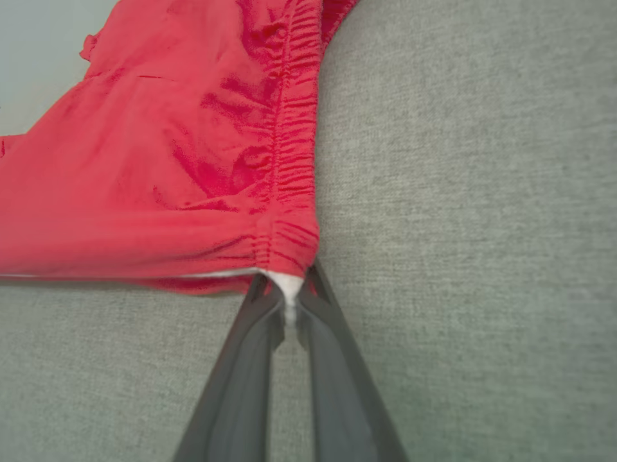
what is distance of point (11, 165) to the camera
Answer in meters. ~0.216 m
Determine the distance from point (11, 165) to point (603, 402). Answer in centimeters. ~33.7 cm
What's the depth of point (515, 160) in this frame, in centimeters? ~10.5 cm
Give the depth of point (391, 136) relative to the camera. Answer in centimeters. ~12.4 cm
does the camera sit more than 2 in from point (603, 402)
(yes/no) yes
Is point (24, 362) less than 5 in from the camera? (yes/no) no
